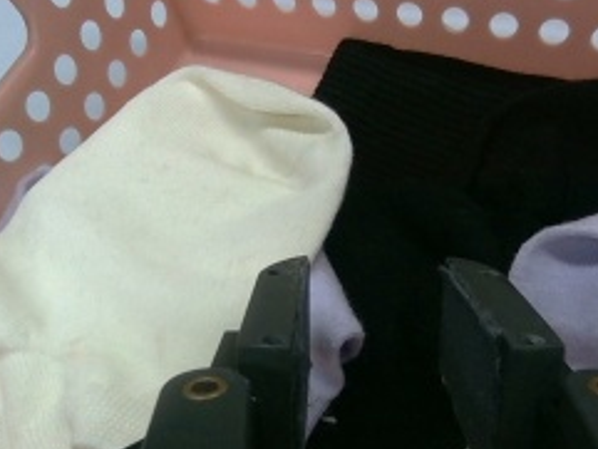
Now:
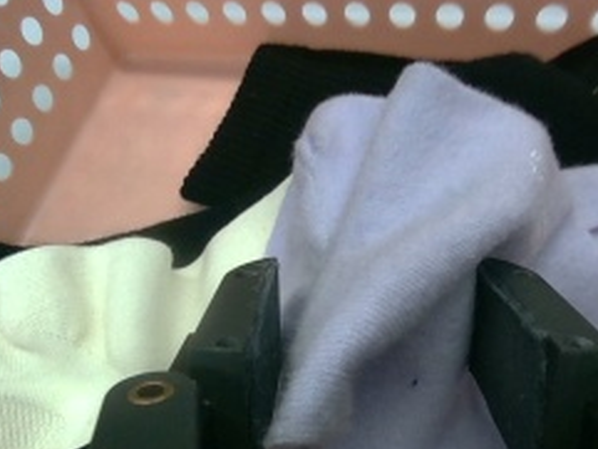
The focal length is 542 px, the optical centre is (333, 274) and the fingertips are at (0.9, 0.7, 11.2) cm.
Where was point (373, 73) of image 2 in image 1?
[461, 81]
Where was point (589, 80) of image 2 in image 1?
out of view
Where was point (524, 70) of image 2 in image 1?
out of view
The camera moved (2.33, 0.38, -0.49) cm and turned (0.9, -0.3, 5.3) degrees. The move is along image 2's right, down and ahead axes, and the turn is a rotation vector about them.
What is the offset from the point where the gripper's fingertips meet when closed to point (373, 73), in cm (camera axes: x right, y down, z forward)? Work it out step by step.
Same point in image 1: (461, 81)
Lens distortion: small
Without the rotation = (461, 81) rotated by (-0.9, 0.3, -5.3) degrees = (445, 79)
Shift in x = 445 − 373 = 72 px
Pixels from centre = 445 − 333 = 112 px
Depth = (focal length × move right − pixels from centre × move ahead) ÷ shift = (542 × 2.33 − 112 × (-0.49)) ÷ 72 = (1262.86 − (-54.88)) ÷ 72 = 1317.74 ÷ 72 = 18.3 cm
Right of the camera = (x − centre x) × depth ÷ focal length = (373 − 333) × 18.3 ÷ 542 = 1.4 cm
Down from the camera = (y − centre y) × depth ÷ focal length = (73 − 274) × 18.3 ÷ 542 = -6.8 cm
Offset = (right, down, depth) − fingertips = (1.4, -6.8, 18.3) − (0.9, 0.7, 11.2) = (0.5, -7.5, 7.1) cm
Would the fingertips close on that exact spot? no
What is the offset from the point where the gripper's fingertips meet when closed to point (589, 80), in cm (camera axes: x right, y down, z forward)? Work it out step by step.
Same point in image 1: out of view, so can't triangulate
Estimated depth ≈ 15.3 cm
Right of the camera = (x − centre x) × depth ÷ focal length = (589 − 333) × 15.3 ÷ 542 = 7.2 cm
Down from the camera = (y − centre y) × depth ÷ focal length = (80 − 274) × 15.3 ÷ 542 = -5.5 cm
Offset = (right, down, depth) − fingertips = (7.2, -5.5, 15.3) − (0.9, 0.7, 11.2) = (6.3, -6.2, 4.1) cm
Would the fingertips close on that exact spot? no
